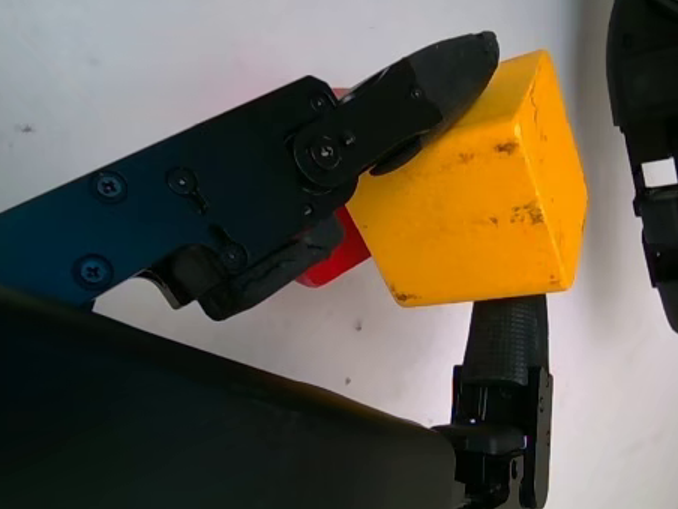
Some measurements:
In camera coordinates, the spot at pixel (600, 403) has a depth of 44.9 centimeters.
A straight line from the spot at pixel (645, 343) to the spot at pixel (600, 403) would be 7.0 centimeters long.
Between the spot at pixel (194, 344) and the spot at pixel (609, 412), the distance is 38.5 centimeters.
The camera sees the spot at pixel (441, 398) at a depth of 31.5 centimeters.
